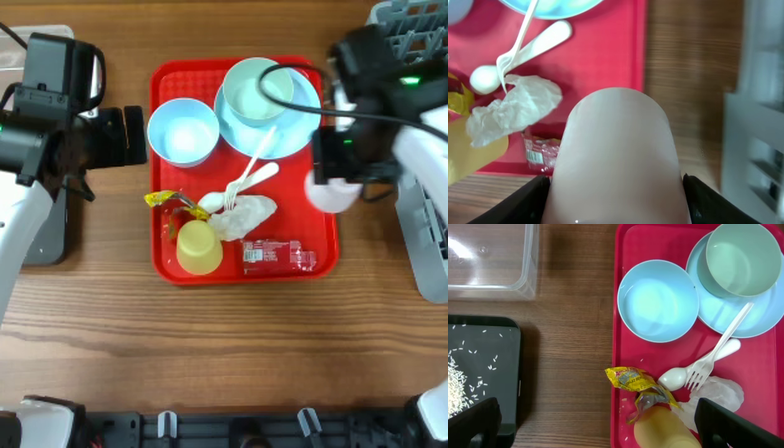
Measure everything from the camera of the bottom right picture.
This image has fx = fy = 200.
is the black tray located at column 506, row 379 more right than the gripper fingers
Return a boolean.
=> False
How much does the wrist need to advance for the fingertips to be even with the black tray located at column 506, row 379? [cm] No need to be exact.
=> 18 cm.
